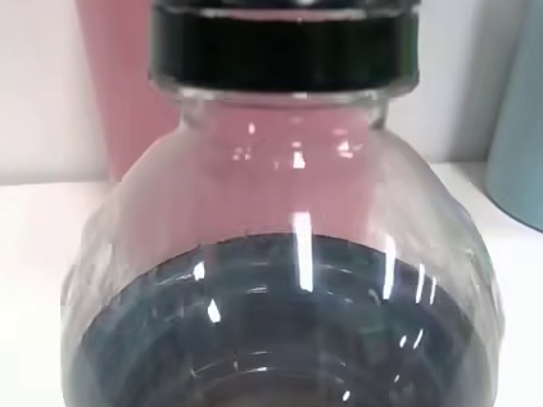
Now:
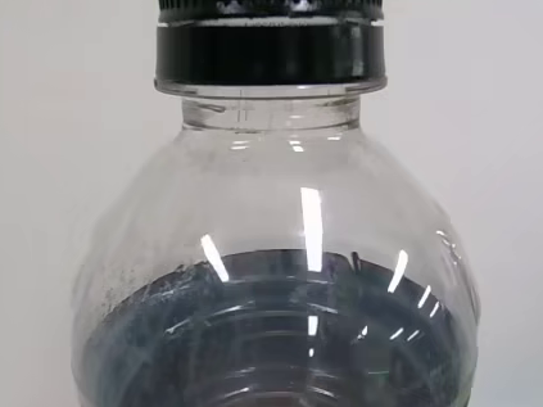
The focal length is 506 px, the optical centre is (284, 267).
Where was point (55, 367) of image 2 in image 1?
out of view
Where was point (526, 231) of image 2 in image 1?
out of view
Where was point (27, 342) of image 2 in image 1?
out of view
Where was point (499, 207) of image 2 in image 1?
out of view
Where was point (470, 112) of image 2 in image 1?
out of view
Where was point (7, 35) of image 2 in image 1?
out of view
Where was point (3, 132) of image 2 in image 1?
out of view
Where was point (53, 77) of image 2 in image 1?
out of view
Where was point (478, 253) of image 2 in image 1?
out of view
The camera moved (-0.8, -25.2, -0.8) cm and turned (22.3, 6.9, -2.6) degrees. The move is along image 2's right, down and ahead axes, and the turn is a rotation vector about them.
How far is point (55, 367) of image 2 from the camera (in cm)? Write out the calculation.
Same point in image 1: out of view, so can't triangulate
Depth ≈ 31.7 cm
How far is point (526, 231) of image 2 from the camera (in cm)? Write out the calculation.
Same point in image 1: out of view, so can't triangulate
Depth ≈ 37.9 cm
